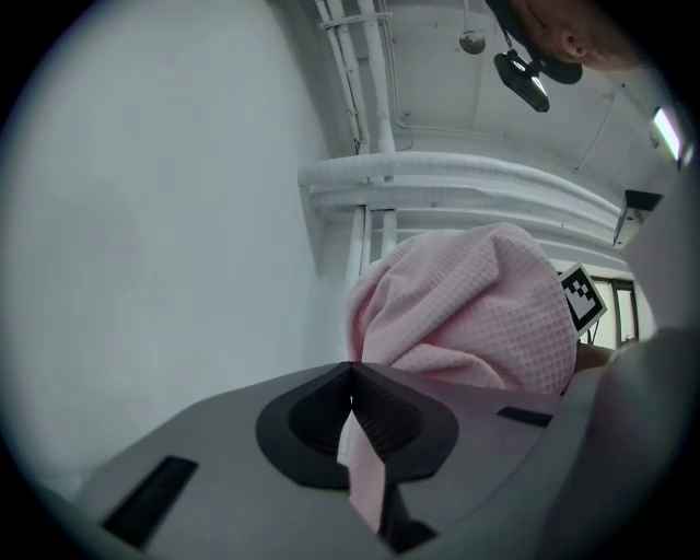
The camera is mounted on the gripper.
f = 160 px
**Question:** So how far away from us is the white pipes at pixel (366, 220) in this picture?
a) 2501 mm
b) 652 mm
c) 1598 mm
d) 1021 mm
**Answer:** d) 1021 mm

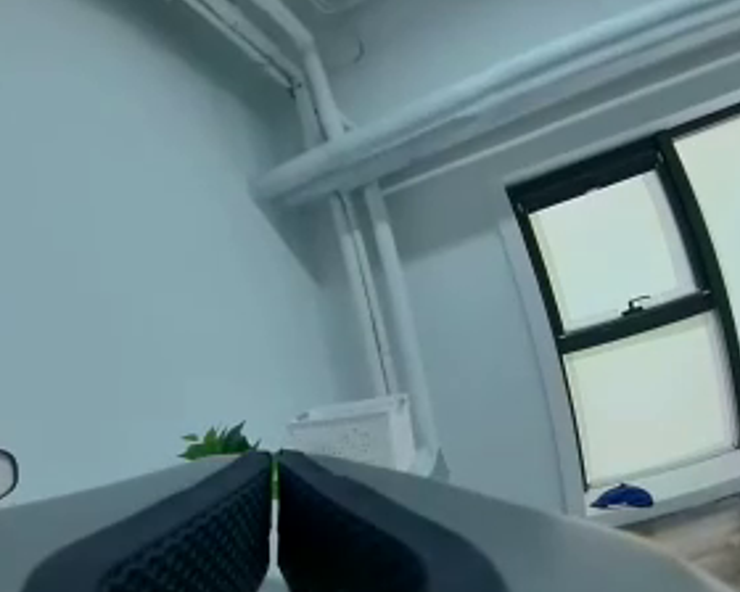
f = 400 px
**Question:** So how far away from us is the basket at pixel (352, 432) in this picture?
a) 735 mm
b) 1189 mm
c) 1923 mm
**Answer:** b) 1189 mm

